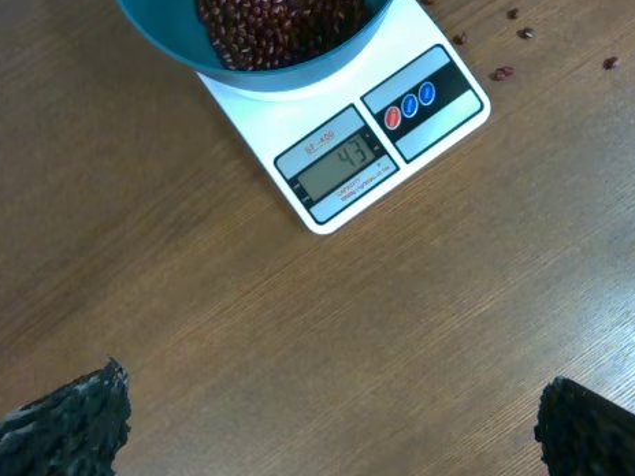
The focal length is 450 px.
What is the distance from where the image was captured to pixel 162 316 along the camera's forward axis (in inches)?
12.69

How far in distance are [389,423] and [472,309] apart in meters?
0.10

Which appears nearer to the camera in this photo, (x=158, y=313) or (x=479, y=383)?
(x=479, y=383)

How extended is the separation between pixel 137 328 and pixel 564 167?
0.33m

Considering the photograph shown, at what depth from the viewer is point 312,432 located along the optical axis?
0.30 m

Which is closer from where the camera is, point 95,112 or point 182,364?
point 182,364

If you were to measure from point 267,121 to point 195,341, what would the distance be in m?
0.16

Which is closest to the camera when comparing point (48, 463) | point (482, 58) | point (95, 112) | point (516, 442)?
point (48, 463)

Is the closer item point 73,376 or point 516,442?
point 516,442

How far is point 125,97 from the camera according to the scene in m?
0.34

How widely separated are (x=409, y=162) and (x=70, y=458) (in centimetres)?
26.3

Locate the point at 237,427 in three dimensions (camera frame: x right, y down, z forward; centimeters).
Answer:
(-5.5, 13.2, 31.0)

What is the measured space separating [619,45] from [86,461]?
0.39 metres

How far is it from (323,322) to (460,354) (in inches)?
3.84

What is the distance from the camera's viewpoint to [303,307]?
314 mm

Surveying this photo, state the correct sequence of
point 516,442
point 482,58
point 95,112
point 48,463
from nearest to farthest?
point 48,463 → point 516,442 → point 482,58 → point 95,112

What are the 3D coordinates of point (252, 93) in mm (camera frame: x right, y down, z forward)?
(-43, -97, 301)

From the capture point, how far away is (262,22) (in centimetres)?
29.1

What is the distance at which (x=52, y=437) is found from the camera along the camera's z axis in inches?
2.86

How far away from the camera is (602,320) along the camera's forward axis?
29.5 cm

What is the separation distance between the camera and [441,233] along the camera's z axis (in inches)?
12.24

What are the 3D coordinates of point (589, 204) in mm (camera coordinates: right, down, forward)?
(193, -24, 303)

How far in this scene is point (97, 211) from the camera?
0.34m
